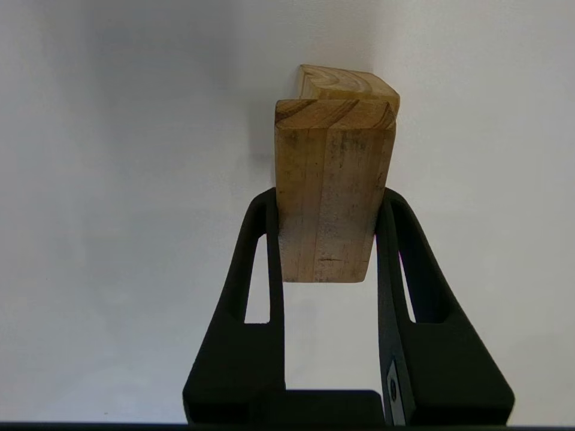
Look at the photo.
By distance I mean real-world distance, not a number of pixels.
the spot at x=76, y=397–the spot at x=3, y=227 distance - 4.9 inches
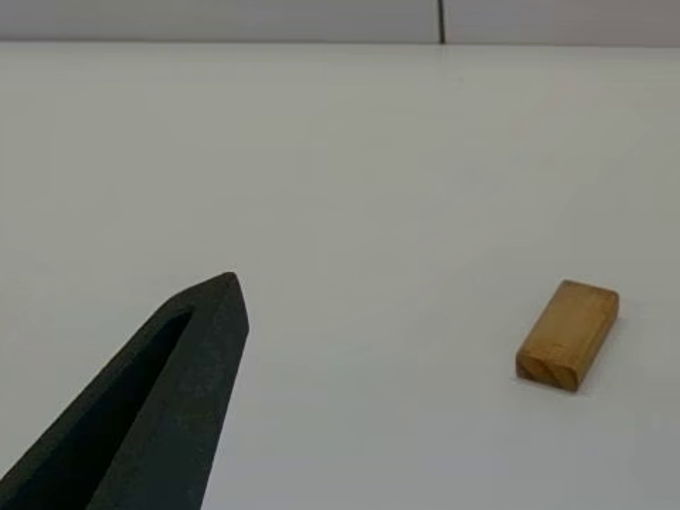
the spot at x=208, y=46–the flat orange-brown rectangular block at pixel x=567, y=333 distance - 16.9 inches
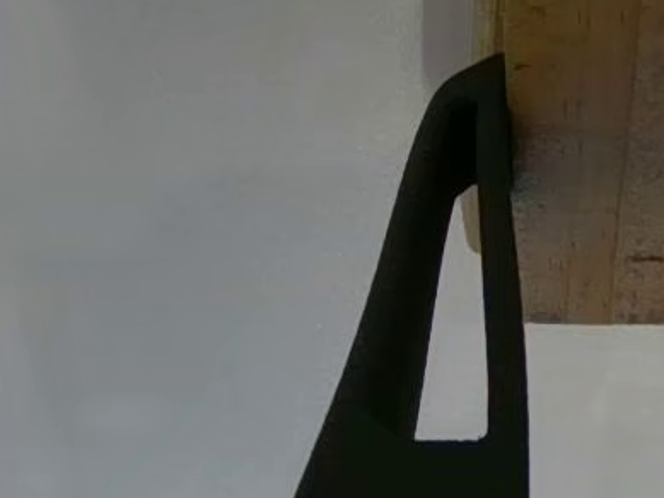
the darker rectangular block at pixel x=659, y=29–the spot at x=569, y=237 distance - 1.1 inches
